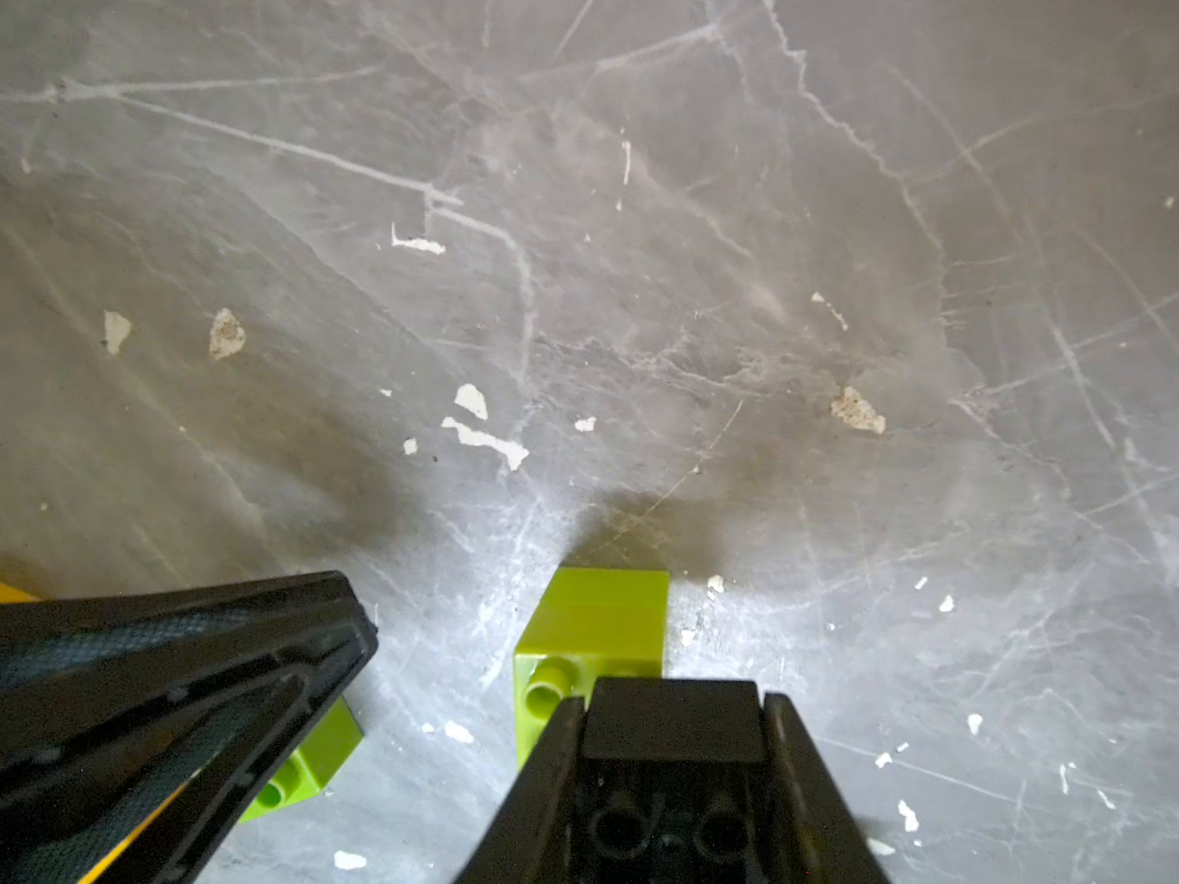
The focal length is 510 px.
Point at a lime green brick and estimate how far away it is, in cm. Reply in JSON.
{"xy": [610, 643], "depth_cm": 10.5}
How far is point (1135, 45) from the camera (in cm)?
12.2
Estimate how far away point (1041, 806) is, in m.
0.16
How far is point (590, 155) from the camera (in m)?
0.13
